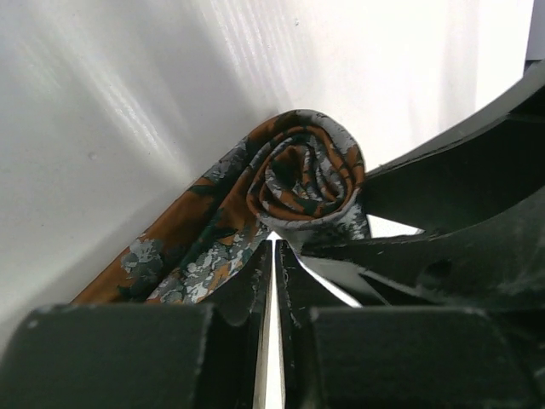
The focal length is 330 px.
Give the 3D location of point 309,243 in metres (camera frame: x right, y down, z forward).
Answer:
(0.015, 0.017, 0.141)

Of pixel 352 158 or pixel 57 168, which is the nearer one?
pixel 57 168

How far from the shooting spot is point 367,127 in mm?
236

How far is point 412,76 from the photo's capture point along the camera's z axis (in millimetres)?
263

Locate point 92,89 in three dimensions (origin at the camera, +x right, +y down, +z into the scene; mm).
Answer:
(-62, -38, 112)

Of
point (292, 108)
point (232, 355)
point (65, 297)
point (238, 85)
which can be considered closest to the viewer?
point (232, 355)

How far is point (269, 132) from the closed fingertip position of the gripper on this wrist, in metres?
0.06

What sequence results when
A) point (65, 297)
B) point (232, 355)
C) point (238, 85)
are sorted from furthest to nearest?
1. point (238, 85)
2. point (65, 297)
3. point (232, 355)

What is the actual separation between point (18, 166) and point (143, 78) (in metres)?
0.05

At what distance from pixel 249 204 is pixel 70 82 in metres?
0.08

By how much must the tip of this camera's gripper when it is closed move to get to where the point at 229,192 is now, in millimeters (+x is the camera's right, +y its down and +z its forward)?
(-20, -23, 8)

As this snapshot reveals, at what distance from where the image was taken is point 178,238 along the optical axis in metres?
0.14

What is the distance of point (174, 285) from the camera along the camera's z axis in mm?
138

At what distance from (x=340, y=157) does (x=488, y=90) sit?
1.200 feet

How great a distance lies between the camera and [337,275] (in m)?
0.13

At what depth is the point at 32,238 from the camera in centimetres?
11.1

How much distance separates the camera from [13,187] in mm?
104

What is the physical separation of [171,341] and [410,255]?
84 millimetres

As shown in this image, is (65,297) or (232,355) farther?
(65,297)

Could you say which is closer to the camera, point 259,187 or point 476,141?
point 476,141

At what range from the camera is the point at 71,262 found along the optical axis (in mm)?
122

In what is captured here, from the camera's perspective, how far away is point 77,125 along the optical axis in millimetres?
112

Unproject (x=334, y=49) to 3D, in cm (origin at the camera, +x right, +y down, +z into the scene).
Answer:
(3.4, -8.8, 19.1)

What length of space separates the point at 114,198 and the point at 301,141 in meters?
0.09

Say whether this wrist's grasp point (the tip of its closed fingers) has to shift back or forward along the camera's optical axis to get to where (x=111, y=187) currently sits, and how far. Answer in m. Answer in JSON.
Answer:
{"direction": "back", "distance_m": 0.024}

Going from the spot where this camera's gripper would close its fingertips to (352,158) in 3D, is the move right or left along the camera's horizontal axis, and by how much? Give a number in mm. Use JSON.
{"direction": "right", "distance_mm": 35}

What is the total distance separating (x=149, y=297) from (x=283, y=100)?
0.12 m
